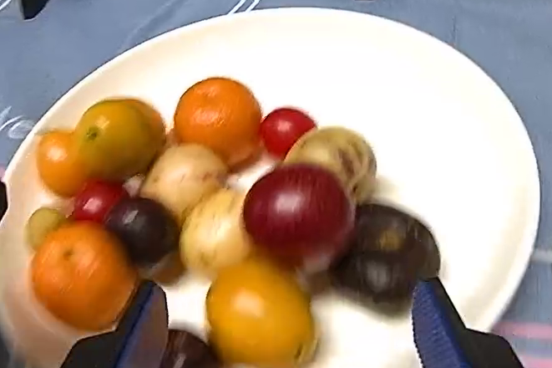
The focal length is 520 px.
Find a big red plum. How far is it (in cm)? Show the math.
Position in the image: (299, 216)
Edges: (258, 178), (341, 252)
Size in the image = sqrt((341 - 258)^2 + (252 - 178)^2) = 111 px
Actual size ≈ 3.8 cm
Distance from the camera = focal length * actual size / size in the image = 520 * 3.8 / 111 = 17.8 cm
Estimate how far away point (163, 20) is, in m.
0.386
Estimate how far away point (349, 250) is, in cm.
18.8
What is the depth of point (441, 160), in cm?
23.9
